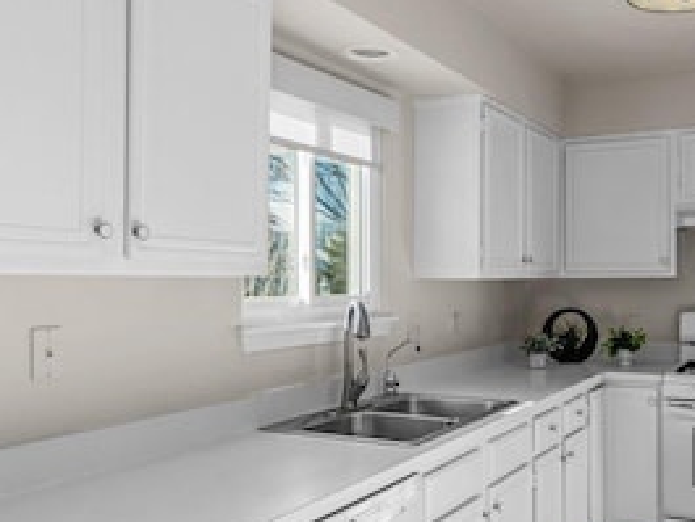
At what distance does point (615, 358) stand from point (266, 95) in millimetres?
2957

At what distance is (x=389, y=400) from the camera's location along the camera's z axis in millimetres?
2915

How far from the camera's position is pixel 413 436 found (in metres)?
2.71

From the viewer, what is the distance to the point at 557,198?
4.29 meters

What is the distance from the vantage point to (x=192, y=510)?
5.36 feet

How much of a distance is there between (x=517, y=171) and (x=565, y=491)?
155 cm

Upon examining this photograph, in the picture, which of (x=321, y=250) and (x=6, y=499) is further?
(x=321, y=250)

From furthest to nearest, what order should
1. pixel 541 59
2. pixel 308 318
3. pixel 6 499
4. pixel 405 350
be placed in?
pixel 541 59, pixel 405 350, pixel 308 318, pixel 6 499

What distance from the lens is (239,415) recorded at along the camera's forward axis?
2399 millimetres

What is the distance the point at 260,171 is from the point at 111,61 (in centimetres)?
51

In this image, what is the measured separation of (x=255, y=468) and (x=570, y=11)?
2.42 meters

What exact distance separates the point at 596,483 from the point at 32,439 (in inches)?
109

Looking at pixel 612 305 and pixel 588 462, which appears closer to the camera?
pixel 588 462

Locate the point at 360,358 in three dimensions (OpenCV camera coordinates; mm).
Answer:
(67, 379, 2977)

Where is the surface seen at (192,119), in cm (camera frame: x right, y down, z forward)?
(-34, -33, 186)

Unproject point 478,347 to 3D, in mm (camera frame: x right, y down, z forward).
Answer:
(716, 465, 4011)

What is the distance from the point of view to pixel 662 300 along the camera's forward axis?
4.25m

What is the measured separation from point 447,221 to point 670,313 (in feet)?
5.67

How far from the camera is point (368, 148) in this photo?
127 inches

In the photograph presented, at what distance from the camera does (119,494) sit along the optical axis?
1.76 metres

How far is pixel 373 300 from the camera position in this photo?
321 centimetres

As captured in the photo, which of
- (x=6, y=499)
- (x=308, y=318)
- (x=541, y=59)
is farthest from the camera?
(x=541, y=59)
